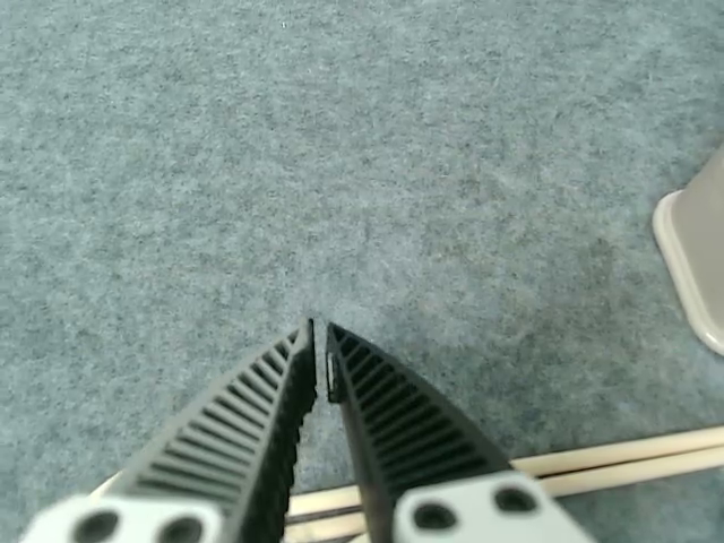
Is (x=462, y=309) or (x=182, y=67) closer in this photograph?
(x=462, y=309)

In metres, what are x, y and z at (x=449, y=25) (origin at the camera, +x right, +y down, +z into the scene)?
(0.045, -0.127, 0.263)

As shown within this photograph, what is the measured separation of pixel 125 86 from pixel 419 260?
17.2 centimetres

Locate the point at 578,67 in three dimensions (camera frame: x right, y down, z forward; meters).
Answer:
(0.103, -0.098, 0.244)

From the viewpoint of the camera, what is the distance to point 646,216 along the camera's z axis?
20.5 cm

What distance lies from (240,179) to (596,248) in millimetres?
150

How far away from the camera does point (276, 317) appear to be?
7.62 inches

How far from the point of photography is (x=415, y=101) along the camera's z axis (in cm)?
23.9

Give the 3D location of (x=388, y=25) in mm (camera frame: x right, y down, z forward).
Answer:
(14, -128, 265)

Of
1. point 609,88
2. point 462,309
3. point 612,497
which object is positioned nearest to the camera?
point 612,497

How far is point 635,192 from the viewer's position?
0.689 feet

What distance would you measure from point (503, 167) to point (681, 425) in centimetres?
11.7

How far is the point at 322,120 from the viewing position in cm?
23.7

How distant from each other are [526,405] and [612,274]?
2.45 inches

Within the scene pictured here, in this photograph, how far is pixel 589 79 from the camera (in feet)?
0.787

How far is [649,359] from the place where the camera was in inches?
7.05

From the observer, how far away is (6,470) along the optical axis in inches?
6.83

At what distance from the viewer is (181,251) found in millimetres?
209

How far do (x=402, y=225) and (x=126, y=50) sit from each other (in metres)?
0.177

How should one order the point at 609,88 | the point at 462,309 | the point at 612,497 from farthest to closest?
1. the point at 609,88
2. the point at 462,309
3. the point at 612,497

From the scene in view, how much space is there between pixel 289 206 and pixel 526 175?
10.1cm

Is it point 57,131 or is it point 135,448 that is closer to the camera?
point 135,448
